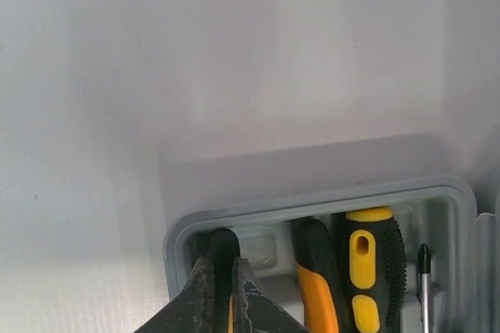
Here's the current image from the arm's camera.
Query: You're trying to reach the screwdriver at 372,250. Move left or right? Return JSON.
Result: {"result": "right"}
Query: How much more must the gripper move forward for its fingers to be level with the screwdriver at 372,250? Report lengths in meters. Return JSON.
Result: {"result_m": 0.009}
